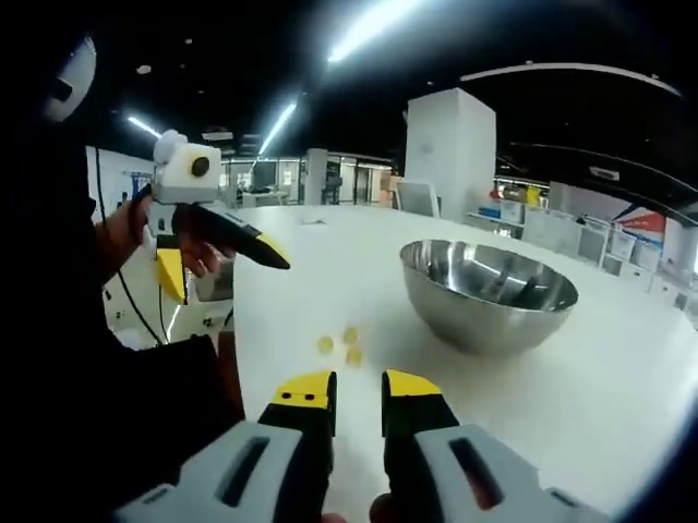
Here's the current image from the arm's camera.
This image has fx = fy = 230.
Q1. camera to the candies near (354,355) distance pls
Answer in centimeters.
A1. Estimated at 20.2 centimeters.

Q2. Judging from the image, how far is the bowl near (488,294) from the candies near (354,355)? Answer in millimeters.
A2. Straight line: 167 millimeters.

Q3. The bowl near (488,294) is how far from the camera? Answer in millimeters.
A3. I'd estimate 239 millimeters.

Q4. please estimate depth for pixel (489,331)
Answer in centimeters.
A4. Approximately 13.7 centimeters.

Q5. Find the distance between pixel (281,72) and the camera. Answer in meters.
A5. Approximately 2.402 meters.

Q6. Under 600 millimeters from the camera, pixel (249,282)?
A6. Yes

